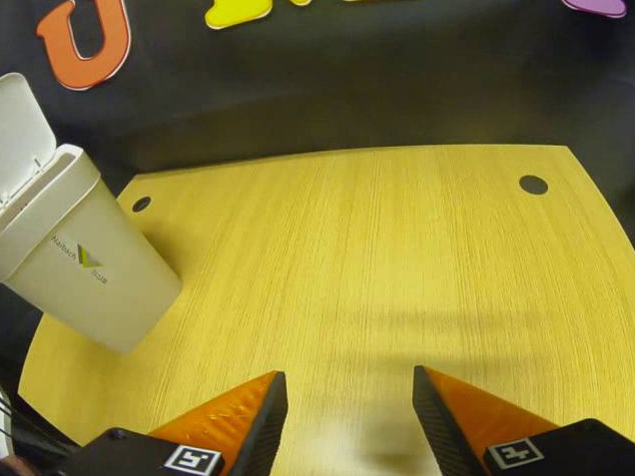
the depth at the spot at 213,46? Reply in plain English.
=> The spot at 213,46 is at a depth of 0.442 metres.
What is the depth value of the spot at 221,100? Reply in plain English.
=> From the viewpoint of this photo, the spot at 221,100 is 0.543 metres away.
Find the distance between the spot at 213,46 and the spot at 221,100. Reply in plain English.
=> Measured point to point, the spot at 213,46 and the spot at 221,100 are 0.127 metres apart.
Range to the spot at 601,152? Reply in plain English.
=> The spot at 601,152 lies at roughly 0.475 metres from the camera.
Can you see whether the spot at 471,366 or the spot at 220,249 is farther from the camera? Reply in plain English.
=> When the spot at 471,366 and the spot at 220,249 are compared by camera distance, the farther is the spot at 220,249.
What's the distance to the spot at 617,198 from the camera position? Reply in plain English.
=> The camera depth at the spot at 617,198 is 0.561 metres.
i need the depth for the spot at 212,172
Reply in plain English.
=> The camera's distance to the spot at 212,172 comes out to 0.704 metres.
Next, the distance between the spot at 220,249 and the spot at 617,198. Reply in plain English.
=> The distance separating the spot at 220,249 and the spot at 617,198 is roughly 0.956 metres.
